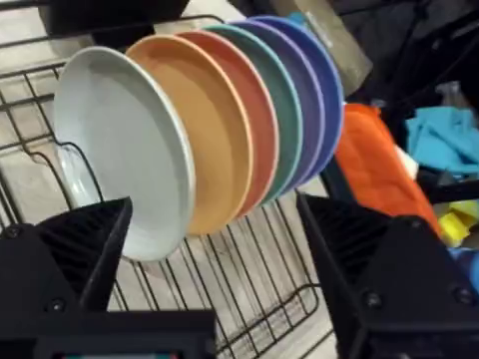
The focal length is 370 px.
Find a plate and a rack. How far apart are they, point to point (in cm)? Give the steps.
Plate: at (193, 80), depth ≈ 31.1 cm
Rack: at (238, 270), depth ≈ 43.1 cm
Difference in the image plane ≈ 20.0 cm
Depth difference = 43.1 - 31.1 = 12.0 cm
Straight-line distance = √(difference in the image plane² + depth difference²) = √(20.0² + 12.0²) = 23.3 cm
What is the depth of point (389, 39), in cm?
217.5
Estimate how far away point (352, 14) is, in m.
2.054
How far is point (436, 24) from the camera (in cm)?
241.8
